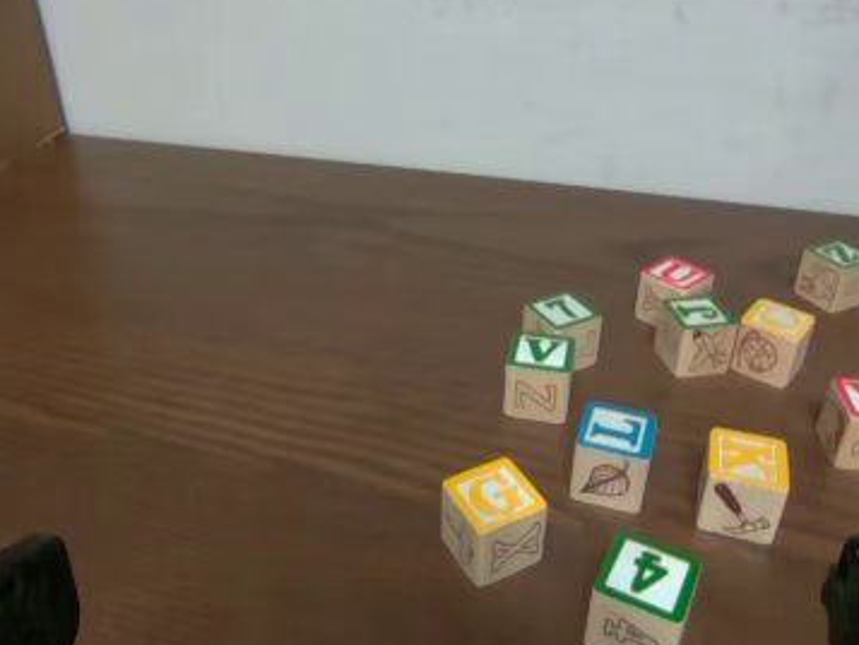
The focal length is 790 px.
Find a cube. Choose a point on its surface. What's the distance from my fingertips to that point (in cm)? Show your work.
Where the fingertips would meet: pixel (437, 580), depth ~ 9.5 cm
Cube: pixel (646, 583), depth ~ 25.9 cm
Forward = object depth - fingertip depth = 25.9 - 9.5 = 16.4 cm
Right of the fingertips ~ 6.7 cm
Down from the fingertips ~ 5.9 cm
Straight-line distance = sqrt(forward**2 + right**2 + down**2) = sqrt(16.4**2 + 6.7**2 + 5.9**2) = 18.7 cm
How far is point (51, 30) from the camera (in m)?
0.678
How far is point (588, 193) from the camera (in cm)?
60.7
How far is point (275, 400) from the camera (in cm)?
38.8
